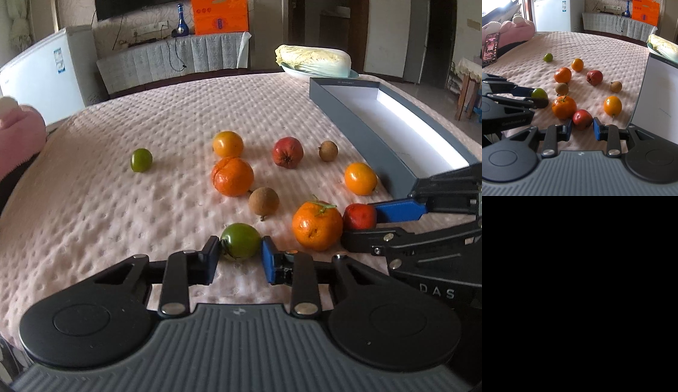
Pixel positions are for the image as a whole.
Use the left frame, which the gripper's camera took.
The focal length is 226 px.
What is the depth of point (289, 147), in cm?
22.8
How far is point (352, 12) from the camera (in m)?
1.85
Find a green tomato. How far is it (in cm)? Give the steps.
Location: (240, 240)
Edges: (240, 222), (240, 261)
Size in pixels = 261 − 222 = 39 px
True size ≈ 2.6 cm
Depth = focal length × true size / size in pixels = 226 × 2.6 / 39 = 15.1 cm
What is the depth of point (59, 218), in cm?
19.9
